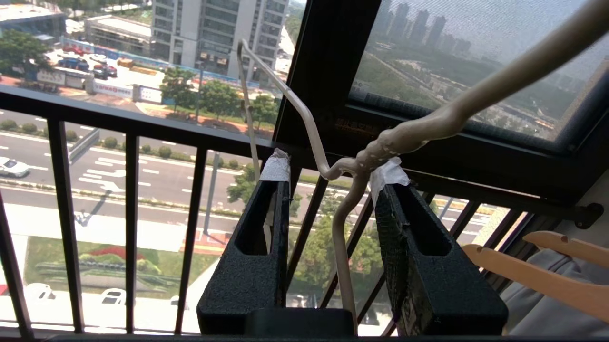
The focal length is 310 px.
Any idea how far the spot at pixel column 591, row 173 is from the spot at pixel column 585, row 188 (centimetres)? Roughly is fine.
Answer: 4cm
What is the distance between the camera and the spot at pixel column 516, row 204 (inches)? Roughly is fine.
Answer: 30in
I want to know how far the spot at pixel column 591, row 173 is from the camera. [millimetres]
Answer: 769mm
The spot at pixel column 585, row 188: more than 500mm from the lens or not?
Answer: Yes
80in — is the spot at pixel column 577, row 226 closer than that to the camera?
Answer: Yes
